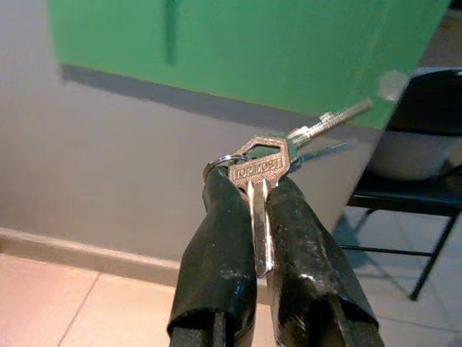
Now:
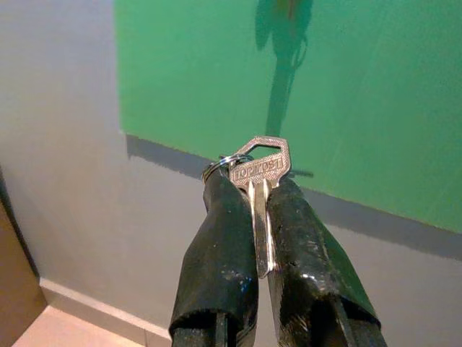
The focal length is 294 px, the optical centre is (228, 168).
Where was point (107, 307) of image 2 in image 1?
[62, 242]
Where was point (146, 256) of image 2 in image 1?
[99, 180]
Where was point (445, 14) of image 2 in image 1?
out of view
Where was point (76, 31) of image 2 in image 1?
out of view
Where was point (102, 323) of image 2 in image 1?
[56, 258]
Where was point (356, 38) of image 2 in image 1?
out of view
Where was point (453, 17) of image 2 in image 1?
out of view
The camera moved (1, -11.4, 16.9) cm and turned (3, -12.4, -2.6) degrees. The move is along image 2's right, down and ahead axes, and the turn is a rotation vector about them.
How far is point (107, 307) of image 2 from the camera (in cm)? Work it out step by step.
In image 1: (62, 242)
Lens distortion: small
Without the rotation = (62, 242) rotated by (-3, 12.4, 2.6) degrees = (133, 245)
Shift in y = 245 - 307 = -62 px
Pixels from centre = 245 - 168 = 77 px
Depth = (focal length * move down - pixels from centre * move ahead) / shift = (294 * (-11.4) - 77 * 16.9) / (-62) = (-3351.6 - 1301.3) / (-62) = -4652.9 / (-62) = 75.0 cm
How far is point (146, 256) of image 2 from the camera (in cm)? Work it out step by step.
In image 1: (99, 180)
Lens distortion: small
Without the rotation = (99, 180) rotated by (-3, 12.4, 2.6) degrees = (168, 190)
Shift in y = 190 - 256 = -66 px
Pixels from centre = 190 - 168 = 22 px
Depth = (focal length * move down - pixels from centre * move ahead) / shift = (294 * (-11.4) - 22 * 16.9) / (-66) = (-3351.6 - 371.8) / (-66) = -3723.4 / (-66) = 56.4 cm
